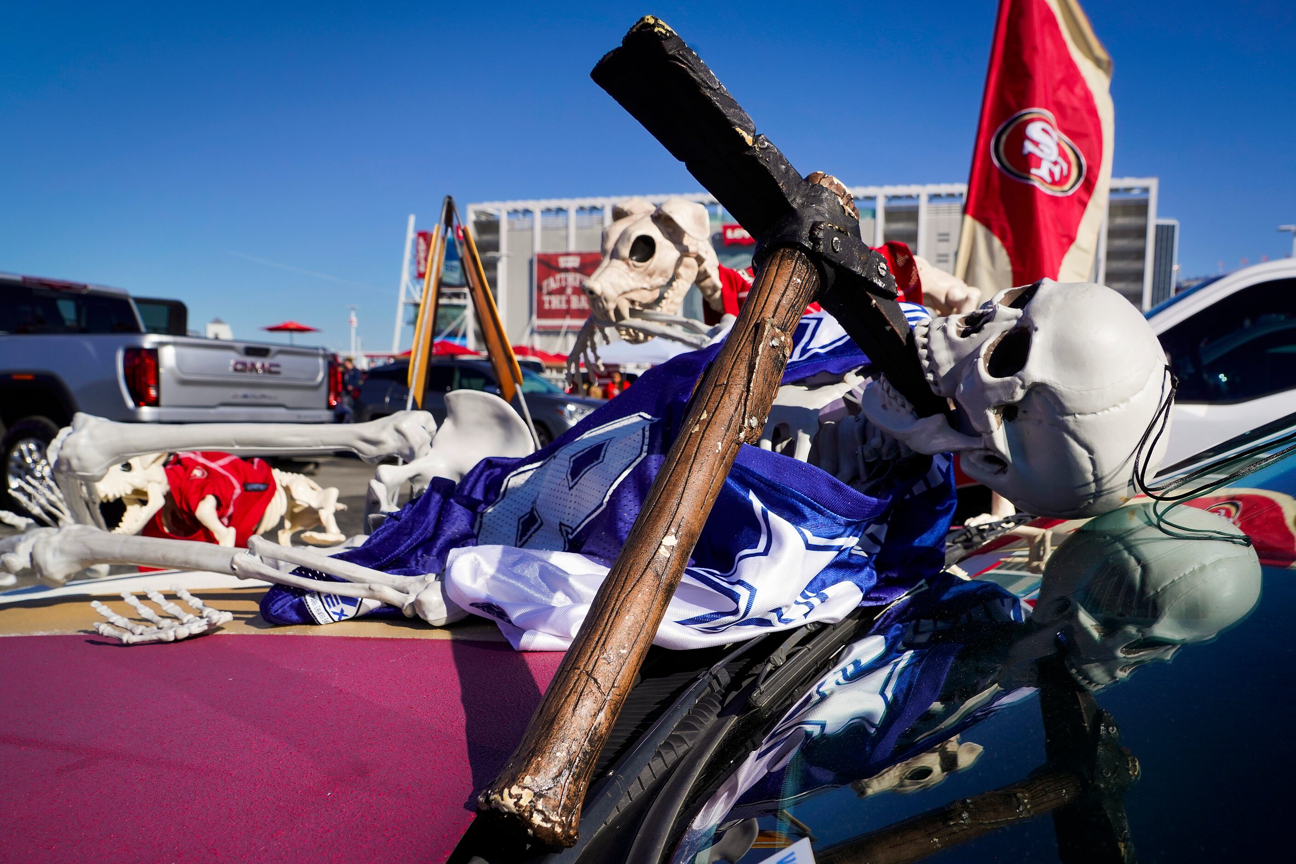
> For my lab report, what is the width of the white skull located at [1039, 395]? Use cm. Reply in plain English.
15.8 cm, roughly.
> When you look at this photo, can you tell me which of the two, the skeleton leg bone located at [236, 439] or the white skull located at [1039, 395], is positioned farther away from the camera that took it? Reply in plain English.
The skeleton leg bone lies farther out.
